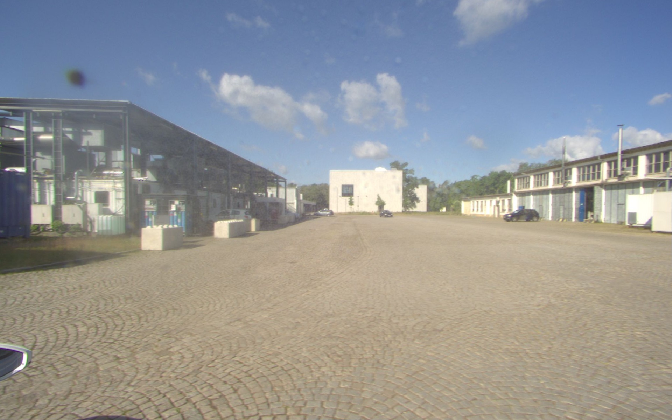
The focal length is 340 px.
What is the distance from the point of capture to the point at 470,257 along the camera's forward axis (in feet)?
36.2

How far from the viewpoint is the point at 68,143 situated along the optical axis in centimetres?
1864

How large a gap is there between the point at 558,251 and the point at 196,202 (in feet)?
59.0

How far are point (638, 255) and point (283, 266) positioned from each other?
11.7 metres

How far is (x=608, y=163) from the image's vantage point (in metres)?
38.0

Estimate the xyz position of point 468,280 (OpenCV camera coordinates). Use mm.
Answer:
(2822, 1329, 7353)

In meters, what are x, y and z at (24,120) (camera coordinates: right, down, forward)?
(-17.49, -5.16, 19.26)

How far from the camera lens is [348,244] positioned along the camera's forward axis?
16.3 m

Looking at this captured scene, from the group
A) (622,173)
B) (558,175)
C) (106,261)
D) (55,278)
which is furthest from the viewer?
(558,175)

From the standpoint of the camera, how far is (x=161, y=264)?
9.66 meters

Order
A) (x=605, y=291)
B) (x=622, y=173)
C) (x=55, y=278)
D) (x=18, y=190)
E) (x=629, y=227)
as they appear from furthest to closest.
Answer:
(x=622, y=173) → (x=629, y=227) → (x=18, y=190) → (x=55, y=278) → (x=605, y=291)

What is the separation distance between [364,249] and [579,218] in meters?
40.2

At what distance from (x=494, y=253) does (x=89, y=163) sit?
20846 mm

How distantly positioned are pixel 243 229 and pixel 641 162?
3811 cm

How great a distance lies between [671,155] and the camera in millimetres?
30439

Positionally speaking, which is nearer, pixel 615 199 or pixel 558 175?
pixel 615 199

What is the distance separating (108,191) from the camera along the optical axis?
69.7ft

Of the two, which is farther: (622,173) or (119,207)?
(622,173)

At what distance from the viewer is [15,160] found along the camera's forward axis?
777 inches

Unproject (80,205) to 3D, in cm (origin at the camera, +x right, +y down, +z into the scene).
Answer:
(-1370, -56, 1837)

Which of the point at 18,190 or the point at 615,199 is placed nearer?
the point at 18,190

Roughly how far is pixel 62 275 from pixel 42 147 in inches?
641

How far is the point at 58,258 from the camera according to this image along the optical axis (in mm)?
9845
